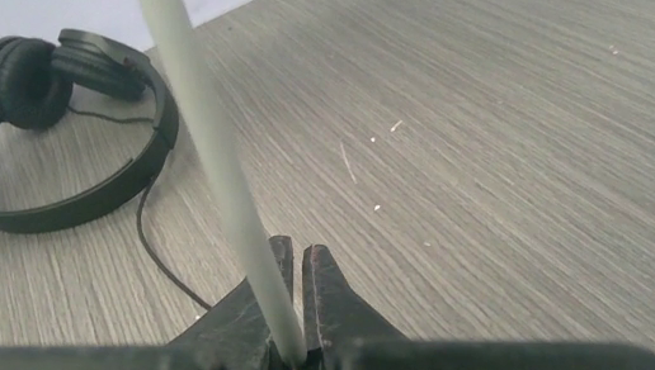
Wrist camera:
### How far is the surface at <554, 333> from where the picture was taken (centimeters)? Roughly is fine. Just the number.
23

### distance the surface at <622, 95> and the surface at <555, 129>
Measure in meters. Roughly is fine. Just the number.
0.05

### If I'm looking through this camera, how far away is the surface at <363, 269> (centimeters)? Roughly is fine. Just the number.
27

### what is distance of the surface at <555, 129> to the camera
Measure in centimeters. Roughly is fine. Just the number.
31

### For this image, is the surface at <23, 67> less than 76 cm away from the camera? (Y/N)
Y

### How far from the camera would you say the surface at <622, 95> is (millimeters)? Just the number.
318

